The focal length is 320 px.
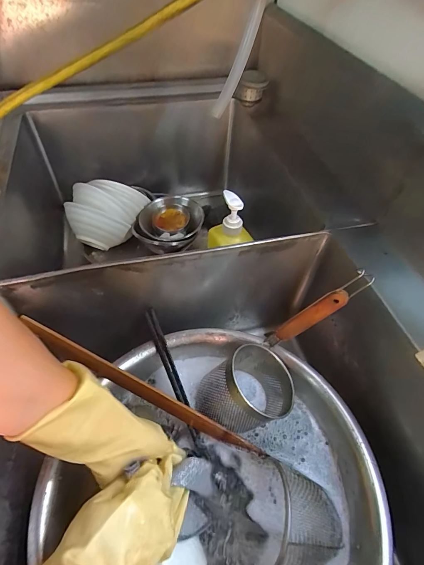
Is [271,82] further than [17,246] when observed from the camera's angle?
Yes

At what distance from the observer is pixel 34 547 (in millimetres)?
361

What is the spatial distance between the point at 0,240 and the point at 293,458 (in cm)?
59.0

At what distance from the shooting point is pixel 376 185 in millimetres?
539

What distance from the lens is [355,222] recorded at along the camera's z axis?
1.728ft

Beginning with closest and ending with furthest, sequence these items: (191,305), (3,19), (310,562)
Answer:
1. (310,562)
2. (191,305)
3. (3,19)

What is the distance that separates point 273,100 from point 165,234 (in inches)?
18.29

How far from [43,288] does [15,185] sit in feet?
1.087

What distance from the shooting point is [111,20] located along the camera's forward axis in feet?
2.347

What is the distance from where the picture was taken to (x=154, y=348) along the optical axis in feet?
1.729

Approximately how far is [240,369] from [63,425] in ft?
1.043

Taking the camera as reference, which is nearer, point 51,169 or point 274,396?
point 274,396

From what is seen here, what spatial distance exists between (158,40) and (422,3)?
0.632 meters

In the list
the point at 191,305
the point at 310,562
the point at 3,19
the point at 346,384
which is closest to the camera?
the point at 310,562

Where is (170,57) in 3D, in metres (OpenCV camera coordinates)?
(-0.118, -0.633, 0.889)

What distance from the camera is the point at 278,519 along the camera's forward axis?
43.6 centimetres

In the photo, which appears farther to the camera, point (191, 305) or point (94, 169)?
point (94, 169)

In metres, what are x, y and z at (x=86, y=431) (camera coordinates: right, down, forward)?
(-0.134, 0.159, 0.337)

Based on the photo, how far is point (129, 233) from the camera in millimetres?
784

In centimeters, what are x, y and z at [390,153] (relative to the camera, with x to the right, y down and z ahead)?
(28.6, -20.8, 50.6)

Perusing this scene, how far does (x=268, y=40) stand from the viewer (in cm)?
74.9

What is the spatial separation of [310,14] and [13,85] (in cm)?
71.4

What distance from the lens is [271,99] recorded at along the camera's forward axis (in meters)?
0.822
